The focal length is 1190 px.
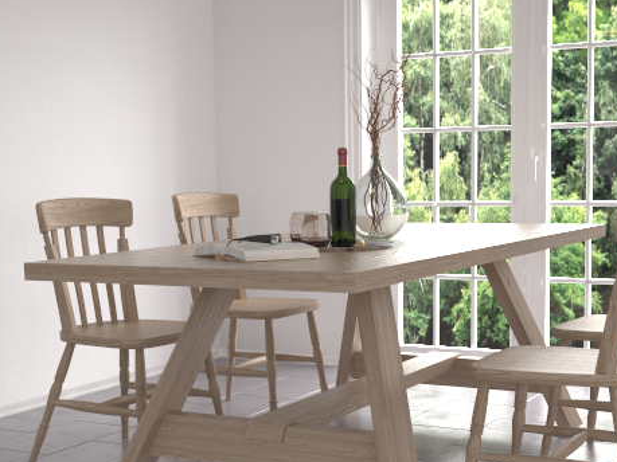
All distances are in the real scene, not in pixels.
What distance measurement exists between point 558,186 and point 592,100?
42cm

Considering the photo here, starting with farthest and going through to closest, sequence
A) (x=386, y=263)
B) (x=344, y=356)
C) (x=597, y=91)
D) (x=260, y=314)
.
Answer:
1. (x=597, y=91)
2. (x=344, y=356)
3. (x=260, y=314)
4. (x=386, y=263)

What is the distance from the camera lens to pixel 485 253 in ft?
11.7

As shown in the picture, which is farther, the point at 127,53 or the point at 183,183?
the point at 183,183

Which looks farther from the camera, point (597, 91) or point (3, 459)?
point (597, 91)

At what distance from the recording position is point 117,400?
3.96 metres

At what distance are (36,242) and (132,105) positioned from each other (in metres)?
0.93

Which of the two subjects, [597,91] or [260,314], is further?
[597,91]

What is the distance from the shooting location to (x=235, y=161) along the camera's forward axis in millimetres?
6181

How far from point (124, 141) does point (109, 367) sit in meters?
1.05

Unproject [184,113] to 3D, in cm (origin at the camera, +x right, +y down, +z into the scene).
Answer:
(-62, -58, 598)

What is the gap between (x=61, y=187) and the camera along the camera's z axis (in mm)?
5137

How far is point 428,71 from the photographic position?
589 cm

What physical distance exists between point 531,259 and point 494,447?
167cm

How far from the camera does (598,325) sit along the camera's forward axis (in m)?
3.97

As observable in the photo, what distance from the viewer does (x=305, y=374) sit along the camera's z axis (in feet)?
18.8

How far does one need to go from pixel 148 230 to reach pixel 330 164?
0.96 meters

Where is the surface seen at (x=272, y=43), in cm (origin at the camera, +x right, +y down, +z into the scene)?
(-18, -94, 605)

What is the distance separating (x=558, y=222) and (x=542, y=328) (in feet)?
1.66

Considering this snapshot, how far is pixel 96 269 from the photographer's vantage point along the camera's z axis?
3117mm

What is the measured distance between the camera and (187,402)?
5.07 m

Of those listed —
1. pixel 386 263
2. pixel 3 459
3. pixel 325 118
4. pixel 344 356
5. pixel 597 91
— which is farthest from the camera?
pixel 325 118

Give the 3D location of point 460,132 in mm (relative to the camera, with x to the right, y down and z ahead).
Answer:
(732, -474, 5830)
